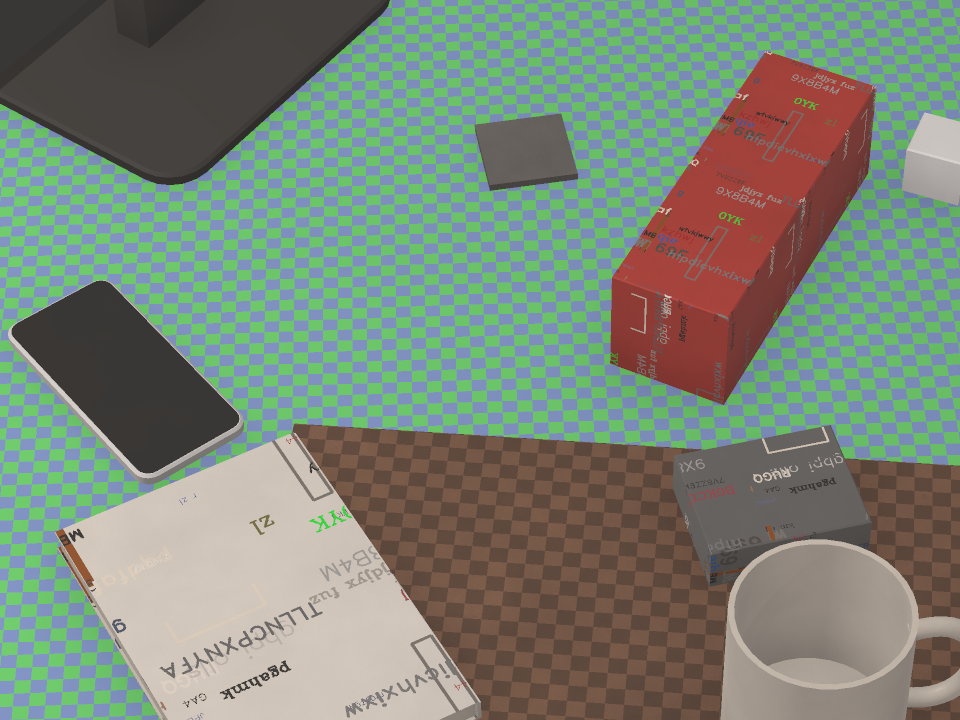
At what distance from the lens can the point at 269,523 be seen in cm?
168.6

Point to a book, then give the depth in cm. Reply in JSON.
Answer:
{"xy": [260, 600], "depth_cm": 165.2}

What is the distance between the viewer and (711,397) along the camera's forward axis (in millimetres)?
1757

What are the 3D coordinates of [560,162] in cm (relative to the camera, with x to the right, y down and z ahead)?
(4.7, -11.5, 188.1)

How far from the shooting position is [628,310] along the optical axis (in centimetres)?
174.0

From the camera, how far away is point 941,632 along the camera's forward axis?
60.95 inches

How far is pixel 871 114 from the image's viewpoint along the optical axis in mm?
1837

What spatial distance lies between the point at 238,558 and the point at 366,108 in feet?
1.18

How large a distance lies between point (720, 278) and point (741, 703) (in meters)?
0.27

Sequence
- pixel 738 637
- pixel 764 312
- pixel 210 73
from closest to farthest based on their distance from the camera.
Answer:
pixel 738 637
pixel 764 312
pixel 210 73

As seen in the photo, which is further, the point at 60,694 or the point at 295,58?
the point at 295,58

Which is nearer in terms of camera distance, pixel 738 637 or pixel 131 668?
pixel 738 637

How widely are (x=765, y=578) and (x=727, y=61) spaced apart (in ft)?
1.54

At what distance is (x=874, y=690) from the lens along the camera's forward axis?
1.52 metres

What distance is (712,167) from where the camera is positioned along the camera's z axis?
1.78m

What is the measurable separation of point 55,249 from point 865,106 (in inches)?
18.37

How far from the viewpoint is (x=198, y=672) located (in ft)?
5.32

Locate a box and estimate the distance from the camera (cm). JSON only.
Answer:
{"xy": [767, 498], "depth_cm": 167.4}

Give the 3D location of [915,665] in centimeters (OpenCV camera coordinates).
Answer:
(22.0, 15.4, 163.4)
